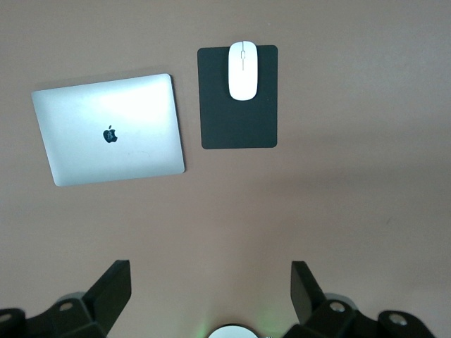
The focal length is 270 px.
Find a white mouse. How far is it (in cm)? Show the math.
Pixel: (243, 58)
Edges: (243, 41), (243, 100)
Apparent size = 100 - 41 = 59 px
Real size ≈ 11.4 cm
Depth = focal length · real size / apparent size = 270 · 11.4 / 59 = 52.2 cm
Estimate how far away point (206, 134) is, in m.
0.596
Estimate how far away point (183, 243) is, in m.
0.656
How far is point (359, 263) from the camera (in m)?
0.655
